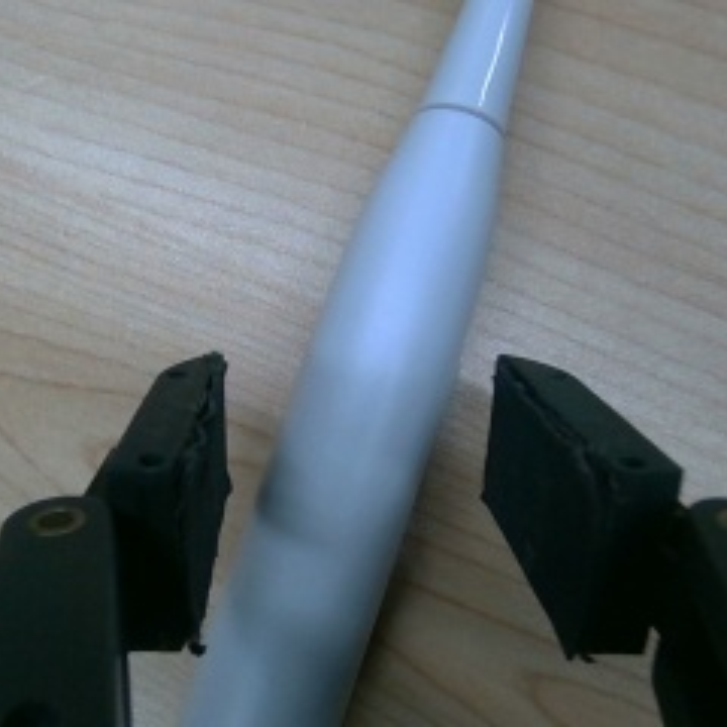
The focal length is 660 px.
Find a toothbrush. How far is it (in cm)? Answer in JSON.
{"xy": [389, 349], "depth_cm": 10.5}
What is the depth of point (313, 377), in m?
0.11
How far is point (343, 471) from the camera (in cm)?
10.4
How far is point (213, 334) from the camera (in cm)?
12.9
